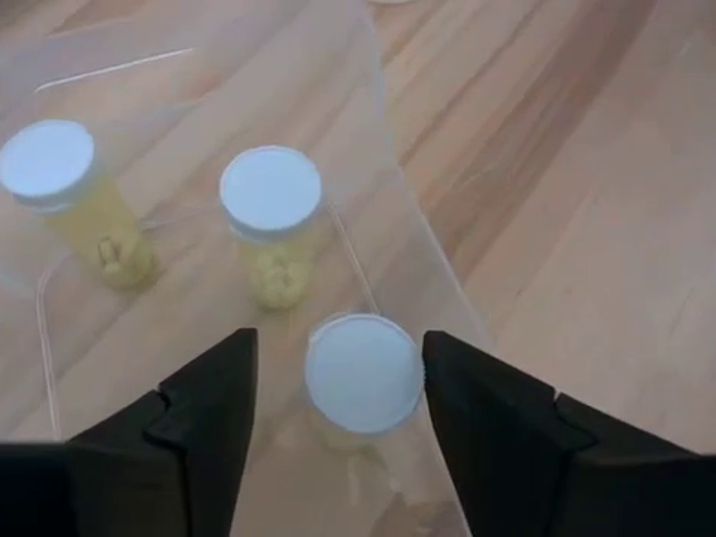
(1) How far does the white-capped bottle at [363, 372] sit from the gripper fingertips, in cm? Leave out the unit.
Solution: 0.5
